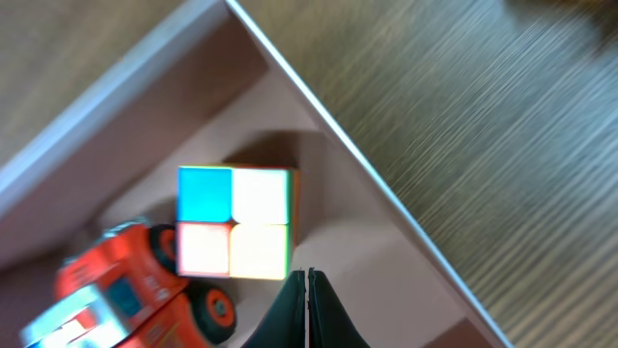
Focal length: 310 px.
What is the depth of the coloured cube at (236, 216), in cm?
13.7
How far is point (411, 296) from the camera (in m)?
0.19
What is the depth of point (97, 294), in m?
0.13
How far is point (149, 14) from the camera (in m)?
0.19
